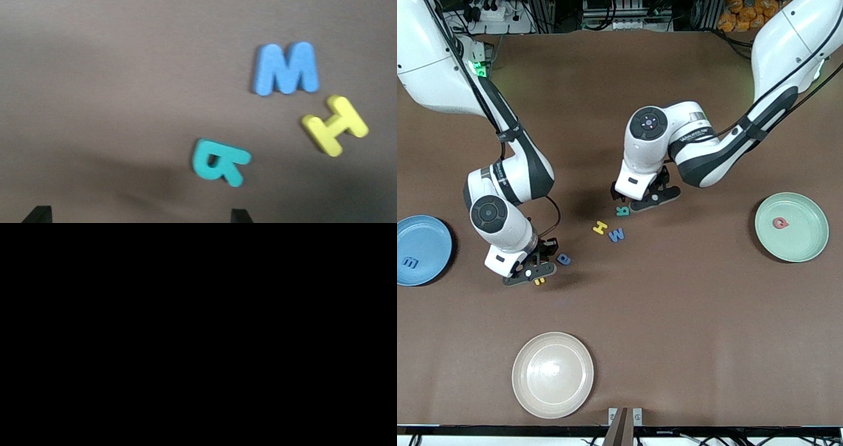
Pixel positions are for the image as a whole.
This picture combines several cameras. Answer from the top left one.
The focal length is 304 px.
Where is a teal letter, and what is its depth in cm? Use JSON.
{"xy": [220, 160], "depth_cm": 19.5}
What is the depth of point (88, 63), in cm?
19.0
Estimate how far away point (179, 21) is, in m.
0.186
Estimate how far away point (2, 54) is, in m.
0.188
